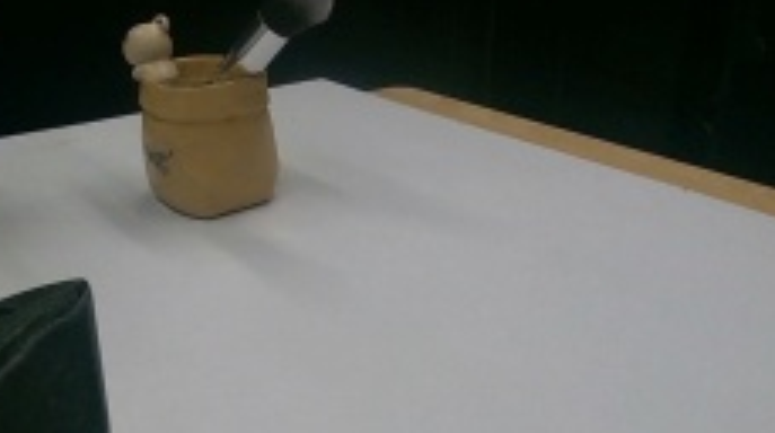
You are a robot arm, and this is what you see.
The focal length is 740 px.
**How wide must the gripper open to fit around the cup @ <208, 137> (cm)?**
about 7.3 centimeters

